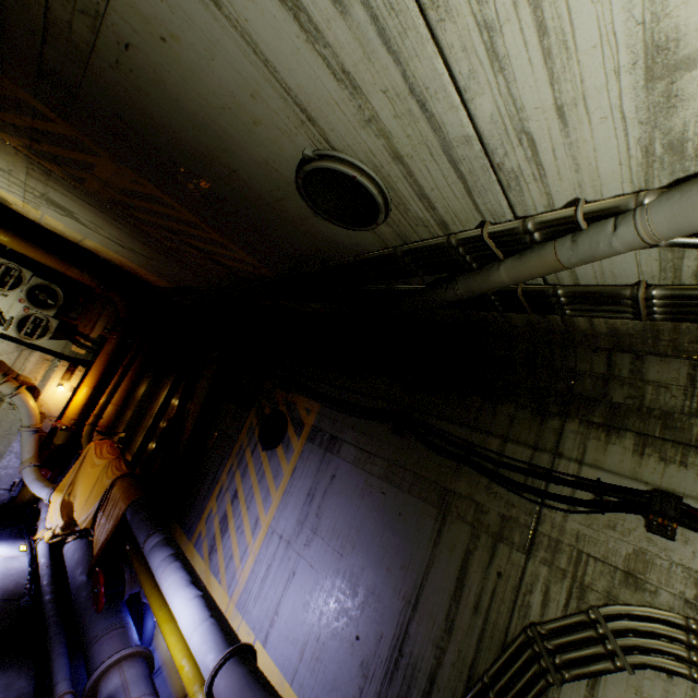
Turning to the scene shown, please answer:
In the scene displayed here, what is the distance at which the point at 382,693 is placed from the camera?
13.1ft

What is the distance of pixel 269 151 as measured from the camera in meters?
2.81

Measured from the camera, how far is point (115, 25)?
226cm

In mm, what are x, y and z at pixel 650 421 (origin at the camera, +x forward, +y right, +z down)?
(3523, 3044, 732)

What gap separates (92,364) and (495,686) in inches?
481

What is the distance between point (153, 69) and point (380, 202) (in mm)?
1855

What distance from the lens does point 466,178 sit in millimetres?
2287

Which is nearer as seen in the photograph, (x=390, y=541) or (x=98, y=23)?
(x=98, y=23)

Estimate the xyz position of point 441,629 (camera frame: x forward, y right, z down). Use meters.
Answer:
(3.90, 1.03, 3.14)

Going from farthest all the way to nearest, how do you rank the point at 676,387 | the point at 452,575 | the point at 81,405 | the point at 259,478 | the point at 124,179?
the point at 81,405, the point at 259,478, the point at 124,179, the point at 452,575, the point at 676,387

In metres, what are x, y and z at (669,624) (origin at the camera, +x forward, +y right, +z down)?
(2.87, 2.63, 2.27)

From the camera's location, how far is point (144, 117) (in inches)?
120

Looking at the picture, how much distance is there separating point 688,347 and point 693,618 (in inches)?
87.4

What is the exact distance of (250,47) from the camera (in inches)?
79.6

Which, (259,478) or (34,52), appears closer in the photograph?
(34,52)

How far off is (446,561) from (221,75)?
5109 millimetres

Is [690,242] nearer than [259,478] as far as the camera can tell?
Yes

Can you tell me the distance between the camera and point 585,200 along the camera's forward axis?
2.03 m

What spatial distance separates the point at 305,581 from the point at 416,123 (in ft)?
19.2

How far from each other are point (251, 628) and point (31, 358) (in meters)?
9.21

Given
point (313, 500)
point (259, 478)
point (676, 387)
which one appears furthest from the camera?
point (259, 478)

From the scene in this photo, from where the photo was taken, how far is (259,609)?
219 inches

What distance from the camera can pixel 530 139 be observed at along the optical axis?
1.87 m
